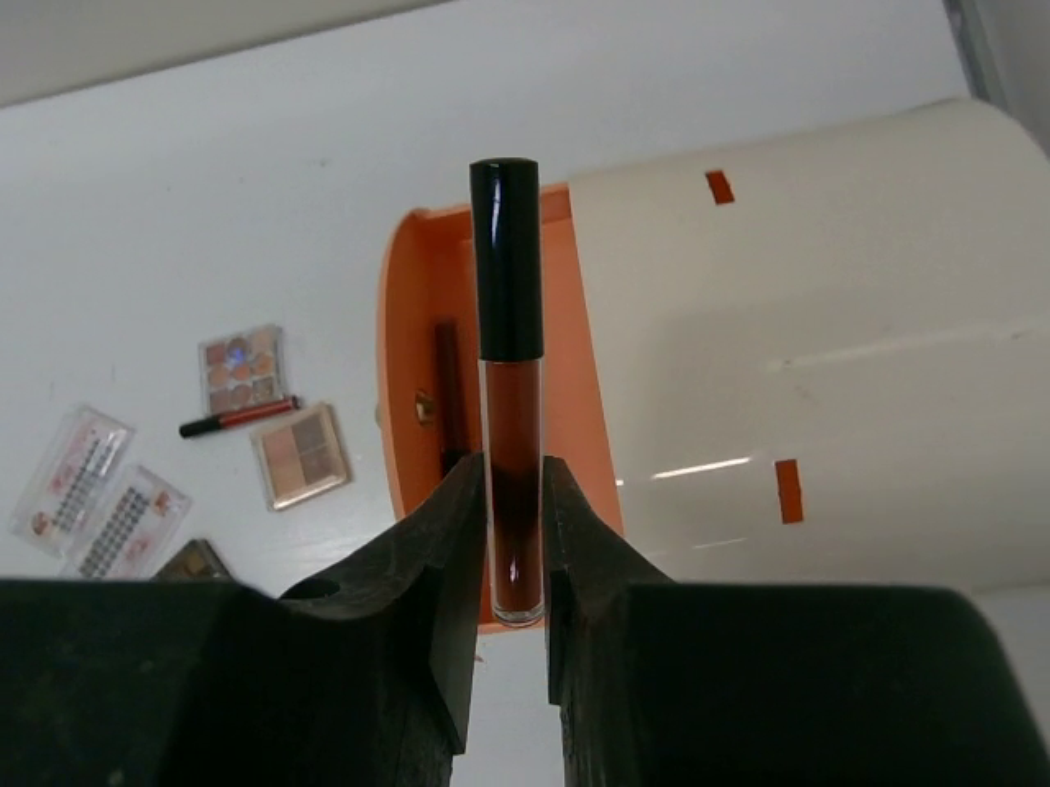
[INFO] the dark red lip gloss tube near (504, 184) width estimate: 1.3 centimeters
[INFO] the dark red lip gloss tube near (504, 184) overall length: 10.4 centimeters
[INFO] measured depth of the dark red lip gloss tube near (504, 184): 12.3 centimeters
